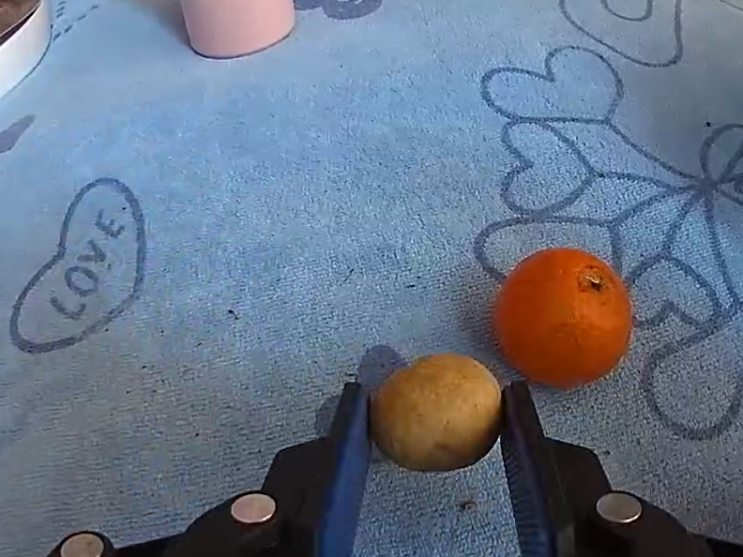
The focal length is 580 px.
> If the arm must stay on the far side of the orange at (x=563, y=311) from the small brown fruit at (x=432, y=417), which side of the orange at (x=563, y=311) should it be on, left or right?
right
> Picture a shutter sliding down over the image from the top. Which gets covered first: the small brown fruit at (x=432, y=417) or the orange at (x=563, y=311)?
the orange
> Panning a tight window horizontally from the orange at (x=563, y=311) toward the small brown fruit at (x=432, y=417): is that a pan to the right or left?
left
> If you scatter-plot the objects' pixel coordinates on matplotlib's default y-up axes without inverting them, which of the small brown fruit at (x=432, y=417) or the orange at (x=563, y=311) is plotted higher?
the small brown fruit
